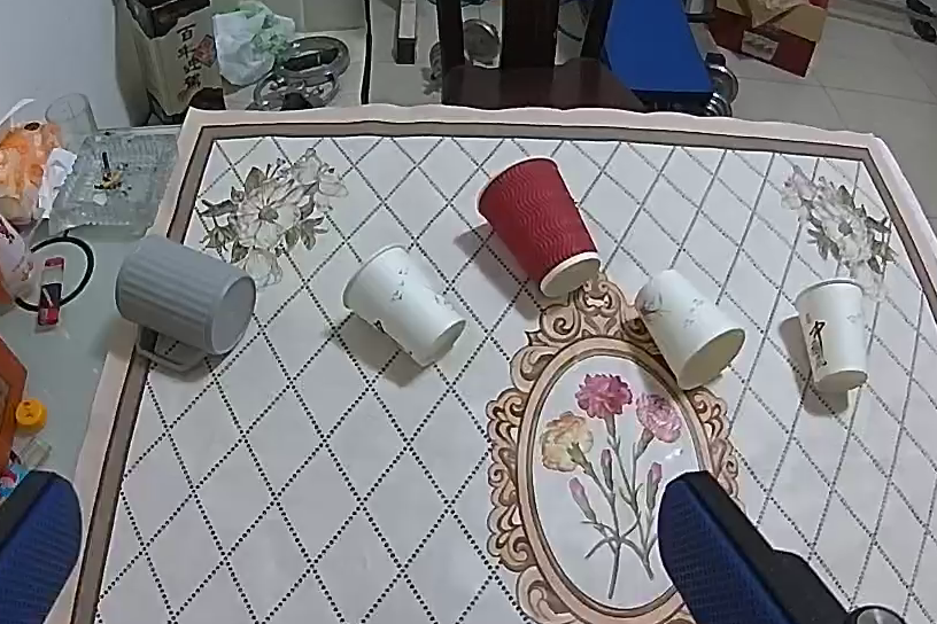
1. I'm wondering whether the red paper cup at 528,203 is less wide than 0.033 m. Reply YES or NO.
NO
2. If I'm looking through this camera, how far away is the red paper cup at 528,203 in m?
0.626 m
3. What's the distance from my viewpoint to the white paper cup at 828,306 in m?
0.546 m
